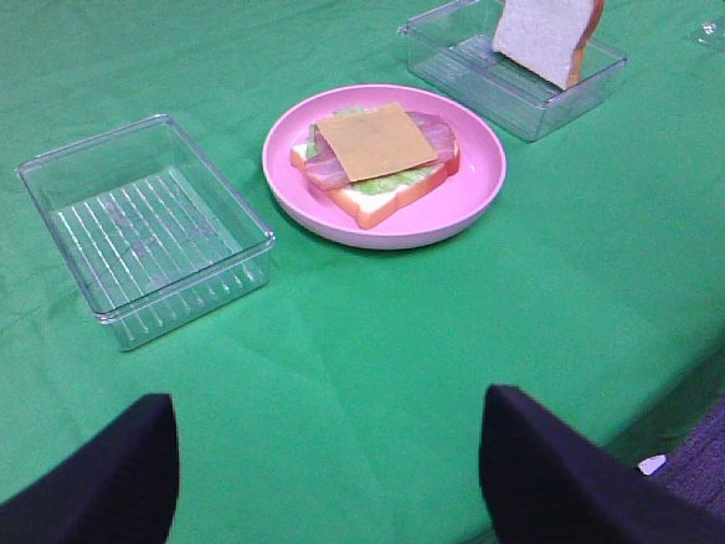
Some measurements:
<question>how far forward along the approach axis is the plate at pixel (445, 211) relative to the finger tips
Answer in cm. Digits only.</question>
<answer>40.3</answer>
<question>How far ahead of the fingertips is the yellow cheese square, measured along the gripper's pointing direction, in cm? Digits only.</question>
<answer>44.2</answer>
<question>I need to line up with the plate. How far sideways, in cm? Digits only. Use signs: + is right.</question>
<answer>10.8</answer>
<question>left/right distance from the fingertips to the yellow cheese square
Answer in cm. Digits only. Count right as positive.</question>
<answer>5.4</answer>
